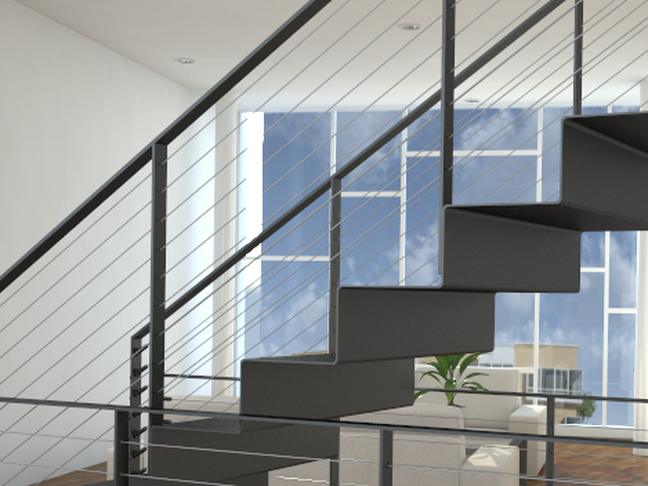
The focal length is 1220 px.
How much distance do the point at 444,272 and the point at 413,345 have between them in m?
0.48

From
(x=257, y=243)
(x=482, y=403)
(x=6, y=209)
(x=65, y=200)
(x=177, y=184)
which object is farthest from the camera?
(x=177, y=184)

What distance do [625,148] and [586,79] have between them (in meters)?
5.30

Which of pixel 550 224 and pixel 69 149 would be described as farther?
pixel 69 149

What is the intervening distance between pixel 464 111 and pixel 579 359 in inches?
79.8

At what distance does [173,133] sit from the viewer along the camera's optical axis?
2885 mm

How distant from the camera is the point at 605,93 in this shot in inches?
331

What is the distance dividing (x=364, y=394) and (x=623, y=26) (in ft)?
12.5

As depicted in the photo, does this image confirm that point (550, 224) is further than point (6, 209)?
No

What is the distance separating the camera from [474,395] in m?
7.25

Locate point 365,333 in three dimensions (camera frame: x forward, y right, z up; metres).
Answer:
(2.73, 0.09, -0.20)

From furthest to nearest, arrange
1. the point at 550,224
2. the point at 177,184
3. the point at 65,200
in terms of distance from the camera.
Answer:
the point at 177,184 → the point at 65,200 → the point at 550,224

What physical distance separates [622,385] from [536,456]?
2.43m

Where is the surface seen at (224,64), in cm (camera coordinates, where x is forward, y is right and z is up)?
(760, -61, 109)

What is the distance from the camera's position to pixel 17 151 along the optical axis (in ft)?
19.9

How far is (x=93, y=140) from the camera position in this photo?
6961 millimetres

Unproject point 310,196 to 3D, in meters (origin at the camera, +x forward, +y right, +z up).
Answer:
(3.67, -0.04, 0.14)

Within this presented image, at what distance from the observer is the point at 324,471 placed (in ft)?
15.5

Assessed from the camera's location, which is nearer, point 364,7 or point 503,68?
point 364,7

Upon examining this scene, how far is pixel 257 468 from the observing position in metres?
3.25

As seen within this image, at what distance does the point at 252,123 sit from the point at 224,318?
6.02ft

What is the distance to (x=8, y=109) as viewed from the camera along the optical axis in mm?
5994

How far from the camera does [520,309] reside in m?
9.03
